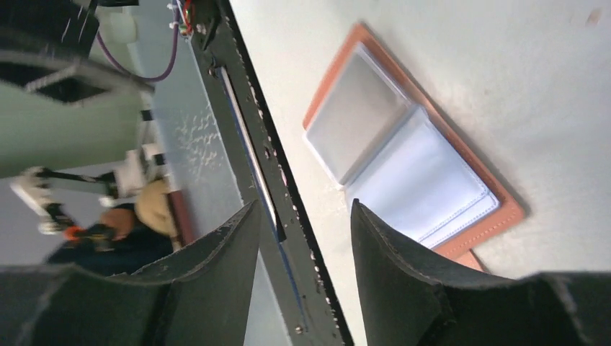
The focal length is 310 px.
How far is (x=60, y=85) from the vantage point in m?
0.178

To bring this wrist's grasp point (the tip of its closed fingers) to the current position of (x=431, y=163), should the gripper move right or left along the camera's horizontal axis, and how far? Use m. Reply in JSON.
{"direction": "right", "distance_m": 0.075}

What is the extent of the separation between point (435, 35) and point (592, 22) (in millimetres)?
68

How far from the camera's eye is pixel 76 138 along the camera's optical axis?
165.3cm

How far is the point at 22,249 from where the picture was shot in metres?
1.507

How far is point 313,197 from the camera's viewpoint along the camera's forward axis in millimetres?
302

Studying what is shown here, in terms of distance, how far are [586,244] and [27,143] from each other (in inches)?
81.10

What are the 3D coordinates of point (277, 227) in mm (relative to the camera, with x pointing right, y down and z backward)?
(-37, 64, -365)

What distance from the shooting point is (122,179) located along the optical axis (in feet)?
3.115

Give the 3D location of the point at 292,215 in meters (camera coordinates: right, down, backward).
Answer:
(-0.017, 0.046, -0.338)

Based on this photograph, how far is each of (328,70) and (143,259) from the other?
100.4cm

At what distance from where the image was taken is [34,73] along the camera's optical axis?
170mm

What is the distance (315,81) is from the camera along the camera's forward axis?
265mm

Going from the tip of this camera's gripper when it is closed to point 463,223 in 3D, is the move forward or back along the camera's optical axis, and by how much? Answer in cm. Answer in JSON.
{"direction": "forward", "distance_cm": 2.7}

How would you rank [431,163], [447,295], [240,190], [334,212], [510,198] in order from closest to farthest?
1. [447,295]
2. [510,198]
3. [431,163]
4. [334,212]
5. [240,190]

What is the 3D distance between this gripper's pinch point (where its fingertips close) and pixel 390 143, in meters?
0.087

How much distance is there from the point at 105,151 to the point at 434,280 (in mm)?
2153

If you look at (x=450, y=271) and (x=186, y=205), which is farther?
(x=186, y=205)

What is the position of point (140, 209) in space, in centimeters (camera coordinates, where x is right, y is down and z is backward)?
(-45.2, 9.7, -83.1)

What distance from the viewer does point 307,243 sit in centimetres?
32.5

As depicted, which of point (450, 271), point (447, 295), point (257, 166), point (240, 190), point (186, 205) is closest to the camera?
point (447, 295)

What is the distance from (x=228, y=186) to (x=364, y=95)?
0.986ft

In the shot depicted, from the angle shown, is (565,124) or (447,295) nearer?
(447,295)

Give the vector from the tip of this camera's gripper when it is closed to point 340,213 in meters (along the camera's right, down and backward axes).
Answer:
(0.030, 0.019, -0.125)

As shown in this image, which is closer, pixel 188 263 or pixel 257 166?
pixel 188 263

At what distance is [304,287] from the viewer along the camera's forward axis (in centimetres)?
34.9

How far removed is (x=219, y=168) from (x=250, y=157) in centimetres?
10.9
